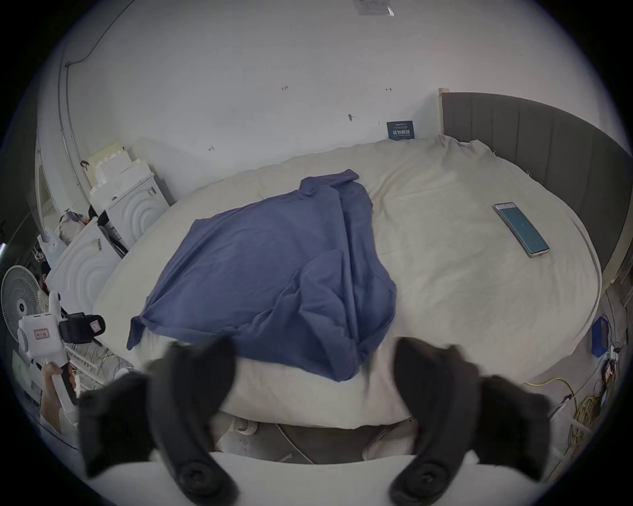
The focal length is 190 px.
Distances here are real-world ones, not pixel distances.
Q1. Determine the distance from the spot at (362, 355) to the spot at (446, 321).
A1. 4.7 inches

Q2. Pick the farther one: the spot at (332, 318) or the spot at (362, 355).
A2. the spot at (332, 318)

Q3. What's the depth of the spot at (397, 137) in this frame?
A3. 38.6 inches

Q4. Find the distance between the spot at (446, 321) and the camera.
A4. 7.7 inches

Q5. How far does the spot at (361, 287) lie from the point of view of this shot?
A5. 10.3 inches

